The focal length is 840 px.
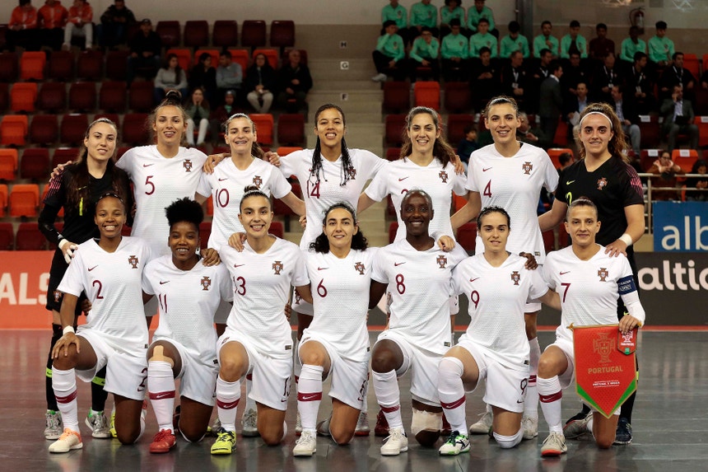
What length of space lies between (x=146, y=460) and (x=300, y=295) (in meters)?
1.50

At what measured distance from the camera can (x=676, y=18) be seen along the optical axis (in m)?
18.1

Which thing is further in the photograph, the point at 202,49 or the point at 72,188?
the point at 202,49

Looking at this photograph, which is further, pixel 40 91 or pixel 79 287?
pixel 40 91

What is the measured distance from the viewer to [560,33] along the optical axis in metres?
17.8

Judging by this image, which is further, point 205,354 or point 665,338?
point 665,338

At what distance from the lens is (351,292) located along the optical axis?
567 cm

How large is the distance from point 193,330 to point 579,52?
13.2 metres

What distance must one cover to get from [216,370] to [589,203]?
276cm

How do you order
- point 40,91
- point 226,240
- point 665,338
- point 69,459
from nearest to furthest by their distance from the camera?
point 69,459
point 226,240
point 665,338
point 40,91

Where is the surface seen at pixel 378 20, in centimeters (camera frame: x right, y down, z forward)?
(53, -472, 1833)

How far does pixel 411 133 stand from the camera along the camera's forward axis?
6.12 m

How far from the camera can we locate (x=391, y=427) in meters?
5.47

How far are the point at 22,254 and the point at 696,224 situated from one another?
9.61 m

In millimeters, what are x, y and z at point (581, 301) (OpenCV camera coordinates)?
(1519, 439, 5586)

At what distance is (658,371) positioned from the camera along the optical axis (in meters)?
8.34

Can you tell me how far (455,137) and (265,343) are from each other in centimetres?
1043

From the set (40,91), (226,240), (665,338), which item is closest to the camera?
(226,240)

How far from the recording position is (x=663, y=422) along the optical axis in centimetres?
621

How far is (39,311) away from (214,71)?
620 centimetres

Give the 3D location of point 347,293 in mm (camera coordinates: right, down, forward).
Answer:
(-47, 390, 5668)

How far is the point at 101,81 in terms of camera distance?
16812mm

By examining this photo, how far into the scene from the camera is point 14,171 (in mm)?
14688
